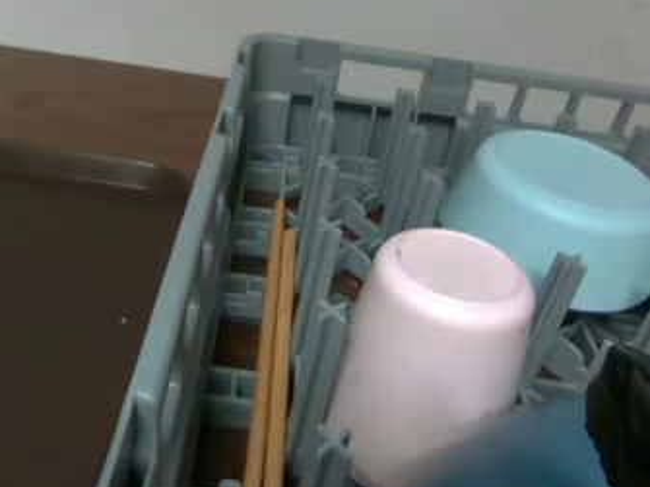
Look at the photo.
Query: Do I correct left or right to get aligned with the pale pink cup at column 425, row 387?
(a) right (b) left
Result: a
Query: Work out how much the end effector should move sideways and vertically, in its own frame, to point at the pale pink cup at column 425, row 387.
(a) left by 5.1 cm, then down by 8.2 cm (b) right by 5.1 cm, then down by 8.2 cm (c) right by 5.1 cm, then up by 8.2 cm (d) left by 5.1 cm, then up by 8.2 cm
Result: b
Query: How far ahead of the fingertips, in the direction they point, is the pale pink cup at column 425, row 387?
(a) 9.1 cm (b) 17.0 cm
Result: a
